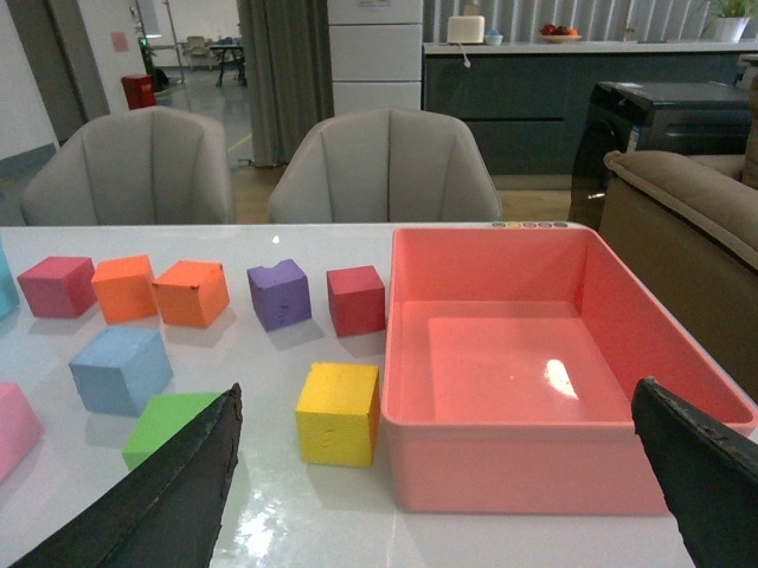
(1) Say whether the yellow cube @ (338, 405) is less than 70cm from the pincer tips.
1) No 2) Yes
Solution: 2)
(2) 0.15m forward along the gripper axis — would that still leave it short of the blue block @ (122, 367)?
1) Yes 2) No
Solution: 1)
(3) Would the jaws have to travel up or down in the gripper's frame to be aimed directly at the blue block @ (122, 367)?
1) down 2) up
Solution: 1)
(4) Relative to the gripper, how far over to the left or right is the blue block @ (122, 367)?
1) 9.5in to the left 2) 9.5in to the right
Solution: 1)
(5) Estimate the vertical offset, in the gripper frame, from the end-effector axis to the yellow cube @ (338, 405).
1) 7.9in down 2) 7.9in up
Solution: 1)
